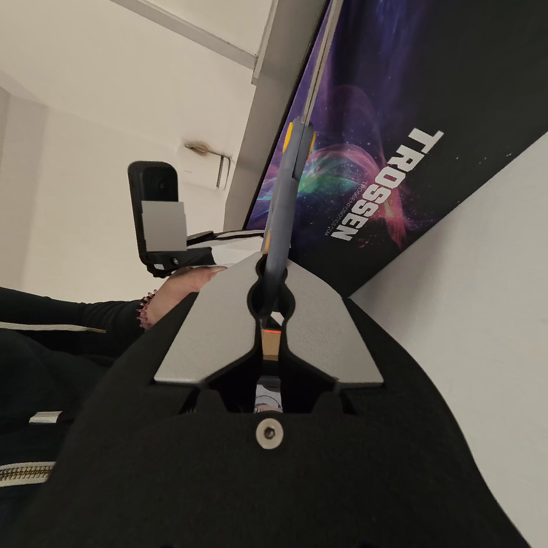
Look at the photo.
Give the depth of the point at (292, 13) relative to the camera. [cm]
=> That's 20.6 centimeters.
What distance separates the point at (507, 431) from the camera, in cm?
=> The point at (507, 431) sits about 18.5 centimeters away.
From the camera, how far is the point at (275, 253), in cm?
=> Estimated at 11.2 centimeters.
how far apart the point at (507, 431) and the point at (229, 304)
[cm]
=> They're about 25.4 centimeters apart.
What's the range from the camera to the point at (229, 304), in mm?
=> The point at (229, 304) sits about 88 millimeters away.
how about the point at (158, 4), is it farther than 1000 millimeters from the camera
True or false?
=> false
